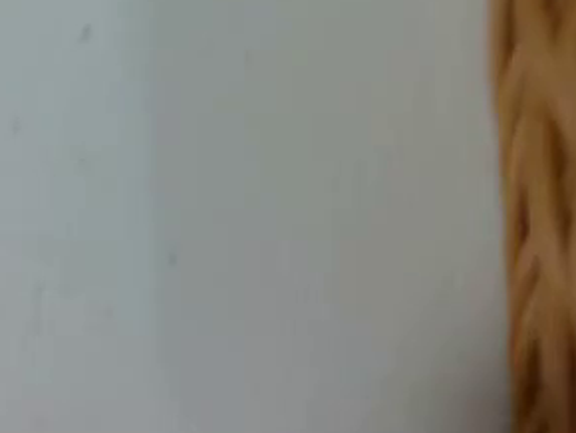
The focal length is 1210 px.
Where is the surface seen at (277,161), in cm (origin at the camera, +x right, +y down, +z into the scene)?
(-0.1, -0.7, 15.5)

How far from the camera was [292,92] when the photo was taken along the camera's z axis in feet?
0.509

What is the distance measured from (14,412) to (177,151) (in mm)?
37

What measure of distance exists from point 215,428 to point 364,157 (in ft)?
0.129

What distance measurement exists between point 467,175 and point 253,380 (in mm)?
39

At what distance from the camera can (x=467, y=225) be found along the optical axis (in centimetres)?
16.2

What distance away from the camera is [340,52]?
15.7 centimetres

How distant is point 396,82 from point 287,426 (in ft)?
0.152

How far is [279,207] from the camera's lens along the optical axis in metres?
0.155

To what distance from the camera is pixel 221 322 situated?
153 millimetres

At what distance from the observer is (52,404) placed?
14.7 centimetres

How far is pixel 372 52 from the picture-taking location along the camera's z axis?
0.517 feet

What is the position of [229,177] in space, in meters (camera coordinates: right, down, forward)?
(-0.007, -0.005, 0.154)

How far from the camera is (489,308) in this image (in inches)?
6.44

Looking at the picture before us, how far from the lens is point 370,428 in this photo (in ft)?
0.518

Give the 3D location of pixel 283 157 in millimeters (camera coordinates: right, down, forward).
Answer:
(-1, -7, 155)

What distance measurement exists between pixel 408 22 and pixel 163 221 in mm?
41
